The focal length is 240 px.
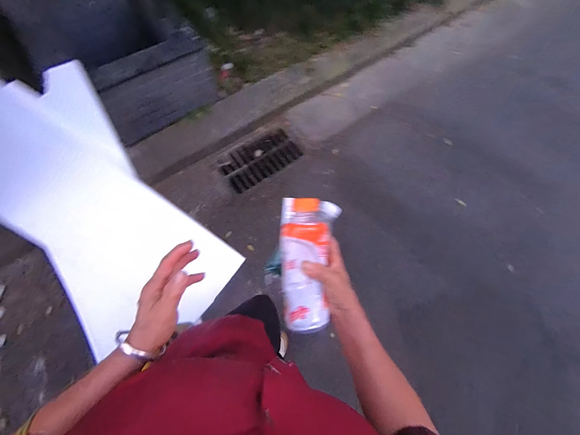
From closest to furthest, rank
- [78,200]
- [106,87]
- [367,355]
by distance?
[367,355]
[106,87]
[78,200]

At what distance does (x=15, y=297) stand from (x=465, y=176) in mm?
2392

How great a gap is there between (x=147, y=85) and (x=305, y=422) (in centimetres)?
137.8

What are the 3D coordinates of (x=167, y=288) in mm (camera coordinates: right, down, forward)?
(-144, 83, 288)

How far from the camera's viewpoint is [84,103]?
99.8 centimetres

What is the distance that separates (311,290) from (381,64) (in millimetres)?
1795

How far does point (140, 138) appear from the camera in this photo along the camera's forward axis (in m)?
1.213

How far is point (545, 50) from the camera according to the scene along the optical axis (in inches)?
57.69

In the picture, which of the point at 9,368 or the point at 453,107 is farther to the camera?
the point at 453,107

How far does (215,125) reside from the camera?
1391mm

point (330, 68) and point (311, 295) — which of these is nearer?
point (311, 295)

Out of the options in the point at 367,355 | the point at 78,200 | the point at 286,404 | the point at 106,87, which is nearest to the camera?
the point at 286,404

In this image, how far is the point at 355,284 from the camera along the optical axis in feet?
4.579

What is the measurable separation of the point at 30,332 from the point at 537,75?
2987 millimetres

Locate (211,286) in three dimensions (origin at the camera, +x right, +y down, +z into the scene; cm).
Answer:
(-34.6, 30.7, 108.2)

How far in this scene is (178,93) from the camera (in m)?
1.236

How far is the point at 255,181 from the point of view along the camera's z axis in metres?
1.390

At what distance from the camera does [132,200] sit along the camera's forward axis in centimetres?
124.9

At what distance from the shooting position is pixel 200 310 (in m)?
1.053

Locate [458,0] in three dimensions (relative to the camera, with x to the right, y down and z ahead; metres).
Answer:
(1.174, -1.515, 1.701)

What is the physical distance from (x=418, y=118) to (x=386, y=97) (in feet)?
0.790

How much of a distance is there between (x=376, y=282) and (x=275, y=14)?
6.291ft
